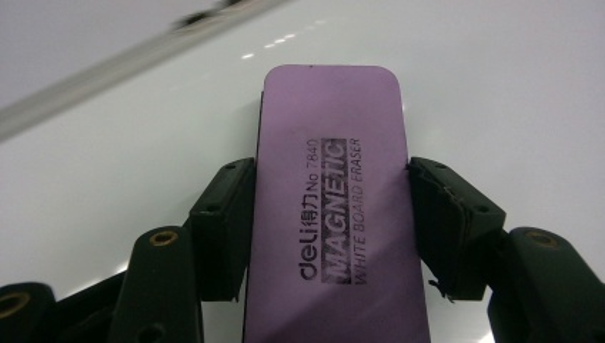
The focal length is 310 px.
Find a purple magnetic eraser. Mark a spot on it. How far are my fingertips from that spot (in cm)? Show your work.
Where the fingertips would meet: pixel (330, 189), depth ≈ 11.2 cm
Purple magnetic eraser: pixel (337, 290), depth ≈ 7.6 cm
Ahead = object depth - fingertip depth = 7.6 - 11.2 = -3.6 cm
Right of the fingertips ≈ -0.2 cm
Down from the fingertips ≈ 2.3 cm
Total distance = √(ahead² + right² + down²) = √((-3.6)² + (-0.2)² + 2.3²) = 4.3 cm
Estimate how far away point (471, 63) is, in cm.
14.9
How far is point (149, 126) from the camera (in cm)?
13.9
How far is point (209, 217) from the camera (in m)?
0.066
